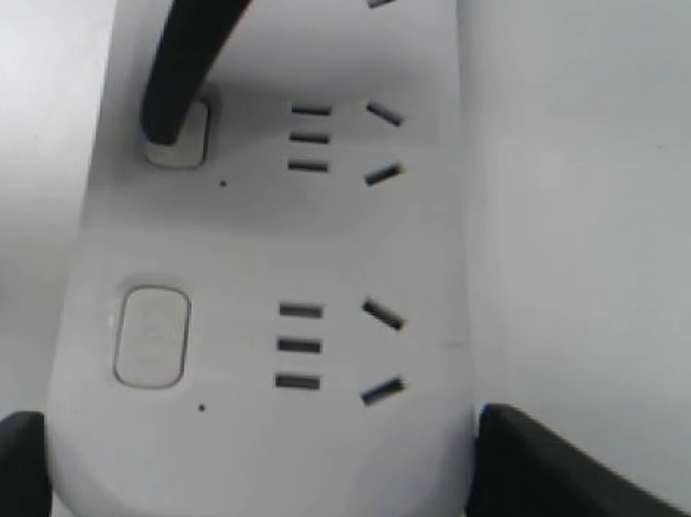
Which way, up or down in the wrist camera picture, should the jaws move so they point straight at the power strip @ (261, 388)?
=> up
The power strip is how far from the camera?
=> 10.6 cm
